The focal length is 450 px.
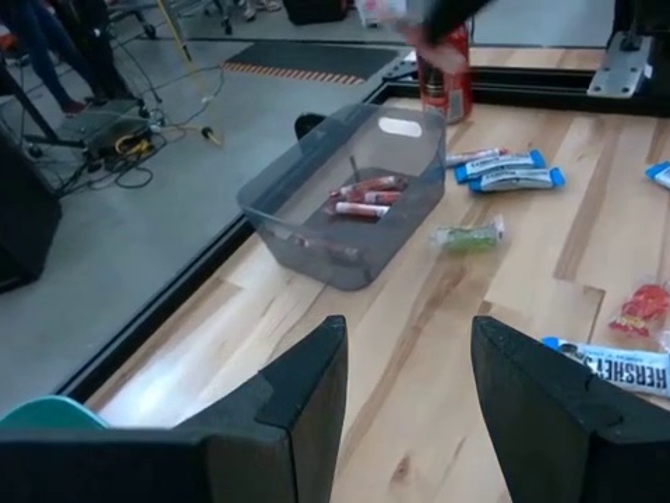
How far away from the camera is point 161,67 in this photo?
3.941 metres

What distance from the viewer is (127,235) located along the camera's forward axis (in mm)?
2221

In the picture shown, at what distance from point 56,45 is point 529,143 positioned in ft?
11.592

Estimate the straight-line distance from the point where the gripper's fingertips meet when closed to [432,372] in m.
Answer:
0.248

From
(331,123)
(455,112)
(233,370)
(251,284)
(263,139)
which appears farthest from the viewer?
(263,139)

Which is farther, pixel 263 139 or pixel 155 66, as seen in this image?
pixel 155 66

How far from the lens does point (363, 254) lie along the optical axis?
39.2 centimetres

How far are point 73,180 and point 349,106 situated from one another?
272.6 cm

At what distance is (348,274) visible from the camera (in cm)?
40.5

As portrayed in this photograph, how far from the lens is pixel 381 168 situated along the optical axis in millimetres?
542

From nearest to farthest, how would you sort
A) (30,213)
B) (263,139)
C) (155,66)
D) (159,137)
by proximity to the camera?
(30,213)
(263,139)
(159,137)
(155,66)

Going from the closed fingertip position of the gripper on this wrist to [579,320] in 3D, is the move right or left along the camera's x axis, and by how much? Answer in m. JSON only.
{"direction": "right", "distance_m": 0.171}

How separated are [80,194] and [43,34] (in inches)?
47.25

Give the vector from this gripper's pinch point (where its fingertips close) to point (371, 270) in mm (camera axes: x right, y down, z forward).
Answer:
(16, -3, 305)

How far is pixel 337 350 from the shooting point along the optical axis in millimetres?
86

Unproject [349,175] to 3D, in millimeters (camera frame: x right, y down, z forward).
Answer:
(19, -92, 549)

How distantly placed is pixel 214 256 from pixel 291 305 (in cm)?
11.7

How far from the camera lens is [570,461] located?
61mm

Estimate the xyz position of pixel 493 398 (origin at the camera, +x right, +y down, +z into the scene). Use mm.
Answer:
(32, 30, 88)

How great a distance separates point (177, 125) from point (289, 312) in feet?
9.616

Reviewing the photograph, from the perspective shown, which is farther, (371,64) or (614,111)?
(371,64)

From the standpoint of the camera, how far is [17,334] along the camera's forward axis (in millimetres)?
1875

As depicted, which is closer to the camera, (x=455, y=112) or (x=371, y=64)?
(x=455, y=112)

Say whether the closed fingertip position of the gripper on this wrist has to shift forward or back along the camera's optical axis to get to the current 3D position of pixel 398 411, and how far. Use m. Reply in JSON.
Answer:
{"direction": "forward", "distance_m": 0.215}

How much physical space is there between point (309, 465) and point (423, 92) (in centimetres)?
57.5

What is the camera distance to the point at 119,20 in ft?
14.755

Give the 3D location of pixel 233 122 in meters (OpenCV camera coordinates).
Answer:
(-0.625, -0.804, 2.878)
